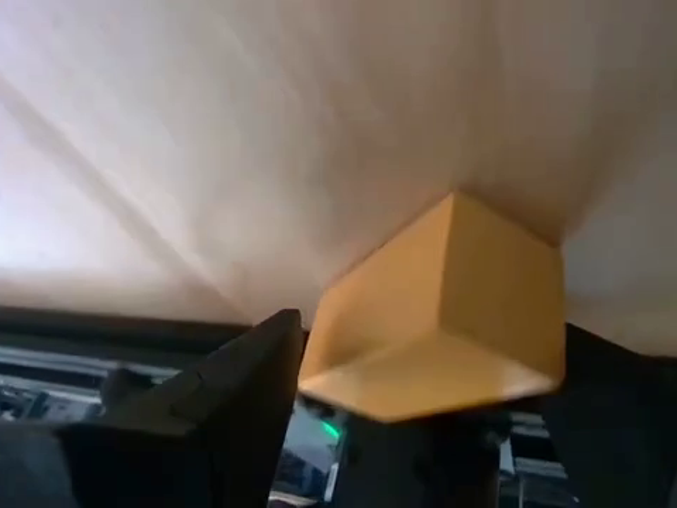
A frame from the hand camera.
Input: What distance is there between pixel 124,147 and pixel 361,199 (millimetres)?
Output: 52 millimetres
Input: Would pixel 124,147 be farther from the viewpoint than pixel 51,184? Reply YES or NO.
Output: NO
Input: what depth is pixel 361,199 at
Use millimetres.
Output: 95 millimetres
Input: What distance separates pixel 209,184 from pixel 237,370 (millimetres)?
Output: 46 millimetres
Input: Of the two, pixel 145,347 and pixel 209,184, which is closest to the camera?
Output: pixel 209,184
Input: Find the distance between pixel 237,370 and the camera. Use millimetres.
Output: 76 millimetres
